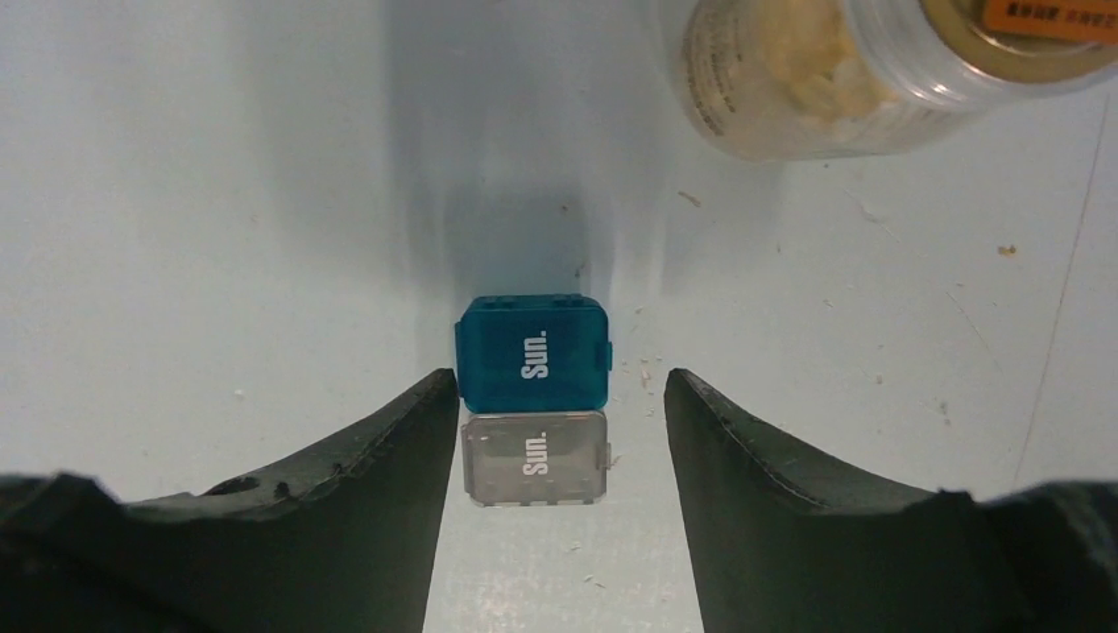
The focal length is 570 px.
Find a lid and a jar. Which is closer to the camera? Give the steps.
Lid: at (533, 454), depth ≈ 15.6 cm
Jar: at (820, 78), depth ≈ 9.1 cm
Compare the depths: 9.1 < 15.6
Closer: jar
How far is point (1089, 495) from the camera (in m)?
0.034
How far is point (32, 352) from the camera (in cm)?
16.7
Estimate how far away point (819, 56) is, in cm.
8.8
